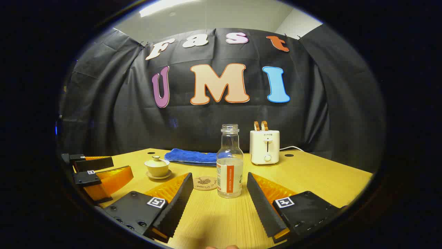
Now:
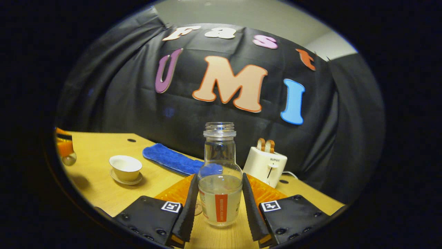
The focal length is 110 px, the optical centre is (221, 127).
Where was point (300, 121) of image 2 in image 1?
[287, 98]
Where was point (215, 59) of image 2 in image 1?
[199, 67]
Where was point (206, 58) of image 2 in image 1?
[191, 68]
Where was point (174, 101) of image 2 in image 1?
[177, 111]
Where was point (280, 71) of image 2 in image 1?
[257, 61]
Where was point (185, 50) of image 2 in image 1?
[171, 65]
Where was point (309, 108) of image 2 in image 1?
[293, 85]
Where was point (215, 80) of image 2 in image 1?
[205, 85]
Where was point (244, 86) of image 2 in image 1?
[230, 83]
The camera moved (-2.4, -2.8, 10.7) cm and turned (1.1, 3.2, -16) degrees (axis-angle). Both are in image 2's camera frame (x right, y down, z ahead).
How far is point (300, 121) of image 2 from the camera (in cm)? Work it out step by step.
Same point in image 1: (287, 98)
Lens distortion: too large to triangulate
Depth by eye ≈ 51.1 cm
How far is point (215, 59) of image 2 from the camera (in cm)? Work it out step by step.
Same point in image 1: (199, 67)
Lens distortion: too large to triangulate
Depth by eye ≈ 52.6 cm
